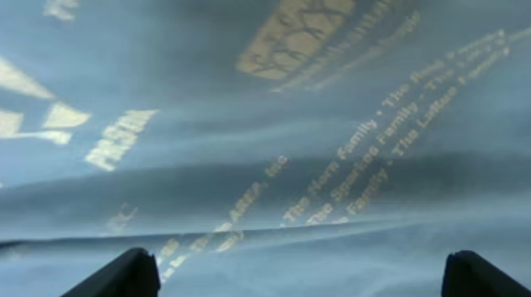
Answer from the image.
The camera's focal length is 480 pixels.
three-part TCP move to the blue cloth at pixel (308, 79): 0.1 in to the right, then 0.3 in up, then 3.4 in forward
